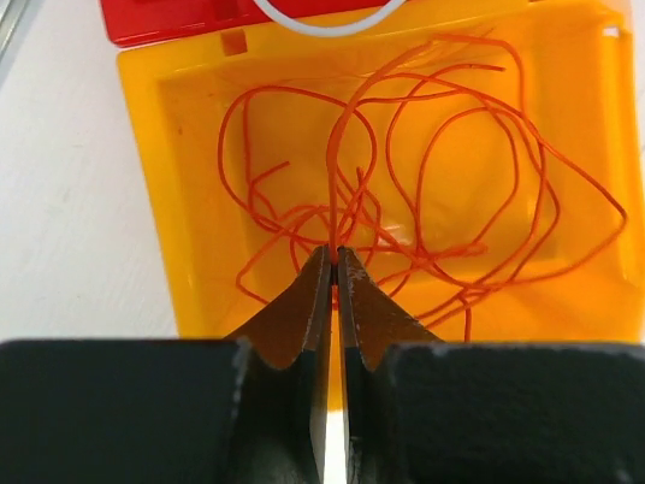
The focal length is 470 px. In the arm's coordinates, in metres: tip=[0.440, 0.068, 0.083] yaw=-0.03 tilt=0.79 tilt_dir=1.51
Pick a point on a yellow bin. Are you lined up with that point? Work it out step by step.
Yellow bin: pixel (566, 19)
Where the gripper would land if lowered straight down: (332, 227)
Gap right in the picture: about 0.075 m
Gap up in the picture: about 0.075 m
Picture right, in the arm's axes = (cos(yaw), sin(yaw)) = (cos(-0.03), sin(-0.03)) = (1.000, -0.030)
Picture up, in the arm's axes = (-sin(yaw), cos(yaw)) = (0.030, 1.000)
Move = gap right * picture right + gap up * picture up = 0.075 * (1.000, -0.030) + 0.075 * (0.030, 1.000) = (0.077, 0.073) m
Goal = tip + move = (0.440, 0.068) + (0.077, 0.073) = (0.517, 0.141) m
Length of the move = sqrt(0.077^2 + 0.073^2) = 0.106 m
Lined up (within 0.02 m)? 0.106 >= 0.02, so no
